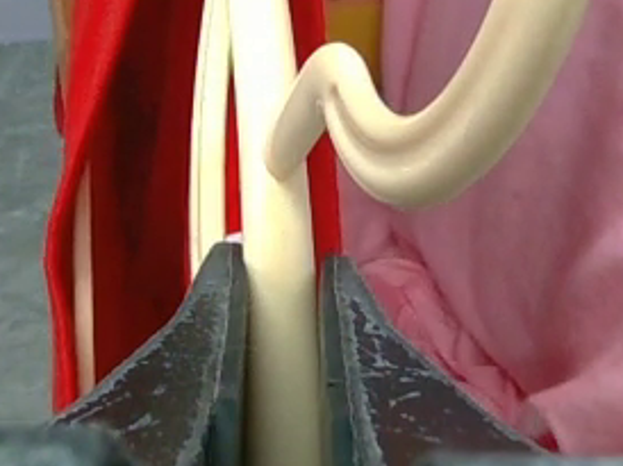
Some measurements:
Looking at pixel x=258, y=76 and pixel x=553, y=219, the camera sits closer to pixel x=258, y=76.
Looking at pixel x=19, y=5 and pixel x=551, y=148, the camera sits closer to pixel x=551, y=148.
Looking at pixel x=117, y=157 and pixel x=403, y=267, the camera sits closer to pixel x=117, y=157.
